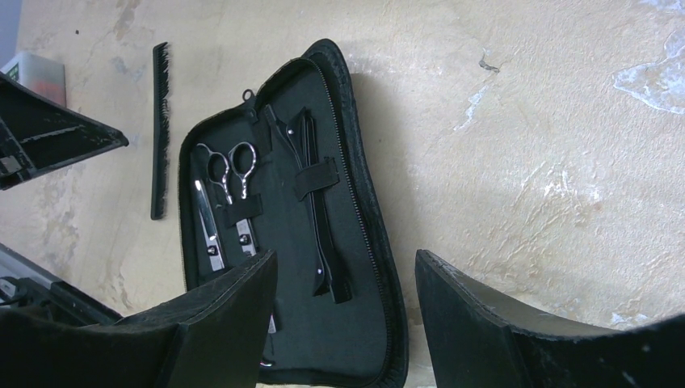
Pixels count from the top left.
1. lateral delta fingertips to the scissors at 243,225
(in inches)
3.1 in left
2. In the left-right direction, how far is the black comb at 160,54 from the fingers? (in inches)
7.2 in left
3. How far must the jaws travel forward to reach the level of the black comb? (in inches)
10.1 in
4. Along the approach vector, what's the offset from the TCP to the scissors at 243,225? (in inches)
3.4 in
